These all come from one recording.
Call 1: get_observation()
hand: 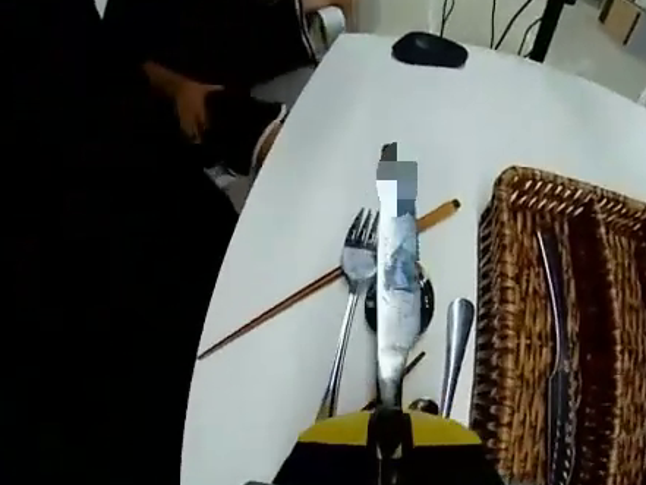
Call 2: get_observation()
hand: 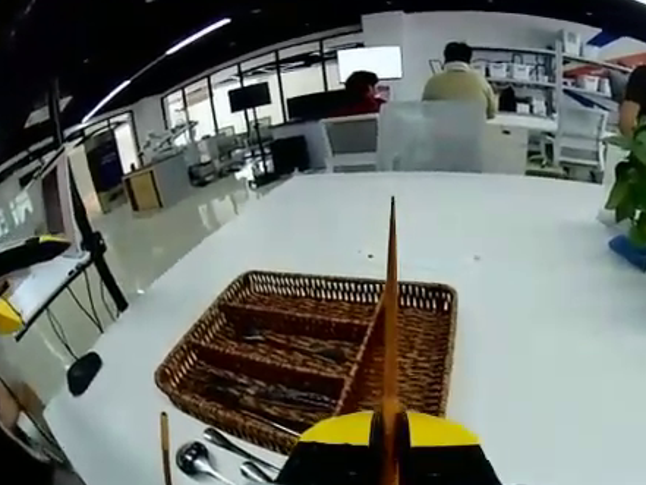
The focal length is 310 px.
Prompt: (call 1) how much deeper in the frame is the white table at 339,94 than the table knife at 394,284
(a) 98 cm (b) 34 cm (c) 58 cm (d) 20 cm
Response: (d)

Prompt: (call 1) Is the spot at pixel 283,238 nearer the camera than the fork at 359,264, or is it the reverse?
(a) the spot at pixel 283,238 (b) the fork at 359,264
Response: (b)

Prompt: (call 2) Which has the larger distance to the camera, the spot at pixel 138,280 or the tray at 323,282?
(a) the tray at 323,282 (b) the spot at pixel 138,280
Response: (b)

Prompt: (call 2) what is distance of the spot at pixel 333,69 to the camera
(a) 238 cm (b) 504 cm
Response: (b)

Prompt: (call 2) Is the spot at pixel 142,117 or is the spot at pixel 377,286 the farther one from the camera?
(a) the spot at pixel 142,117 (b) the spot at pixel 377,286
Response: (a)

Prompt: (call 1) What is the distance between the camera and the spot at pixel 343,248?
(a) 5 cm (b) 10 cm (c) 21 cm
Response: (c)

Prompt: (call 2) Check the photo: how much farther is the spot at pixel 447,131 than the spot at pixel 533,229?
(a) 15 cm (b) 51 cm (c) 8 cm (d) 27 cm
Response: (b)

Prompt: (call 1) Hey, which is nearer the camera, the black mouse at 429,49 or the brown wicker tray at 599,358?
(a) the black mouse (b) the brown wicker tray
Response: (b)

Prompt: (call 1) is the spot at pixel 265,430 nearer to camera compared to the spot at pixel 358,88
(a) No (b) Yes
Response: (b)

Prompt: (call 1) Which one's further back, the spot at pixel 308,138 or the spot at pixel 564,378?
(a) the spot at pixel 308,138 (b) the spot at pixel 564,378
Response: (a)

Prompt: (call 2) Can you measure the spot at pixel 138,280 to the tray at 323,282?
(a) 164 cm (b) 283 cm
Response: (b)

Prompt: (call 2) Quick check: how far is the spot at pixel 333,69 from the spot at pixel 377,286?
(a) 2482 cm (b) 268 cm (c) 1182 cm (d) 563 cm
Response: (d)

